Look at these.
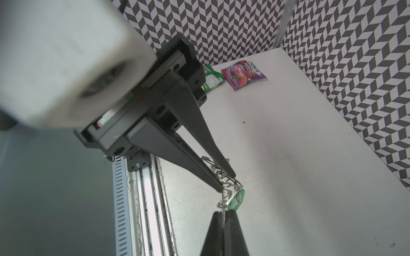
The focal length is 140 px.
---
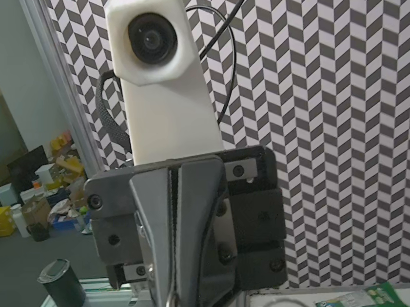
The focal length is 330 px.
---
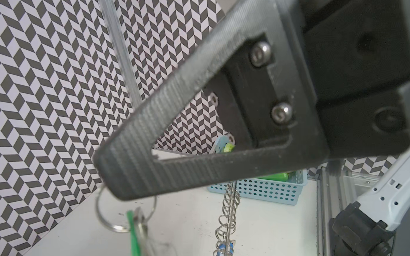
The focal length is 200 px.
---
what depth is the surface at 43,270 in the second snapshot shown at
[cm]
76.6
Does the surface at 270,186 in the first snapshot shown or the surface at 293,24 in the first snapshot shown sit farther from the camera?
surface at 293,24 in the first snapshot shown
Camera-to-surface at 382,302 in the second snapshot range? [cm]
67.2
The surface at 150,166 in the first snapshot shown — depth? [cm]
46.1
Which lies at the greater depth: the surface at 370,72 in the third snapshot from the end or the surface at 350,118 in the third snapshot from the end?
surface at 350,118 in the third snapshot from the end
